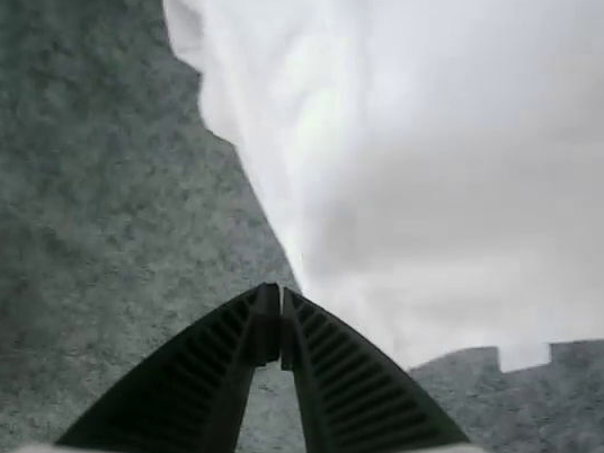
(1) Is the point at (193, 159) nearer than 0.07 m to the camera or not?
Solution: no
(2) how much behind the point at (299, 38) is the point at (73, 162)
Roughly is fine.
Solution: 0.03 m
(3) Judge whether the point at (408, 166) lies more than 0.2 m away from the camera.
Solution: no
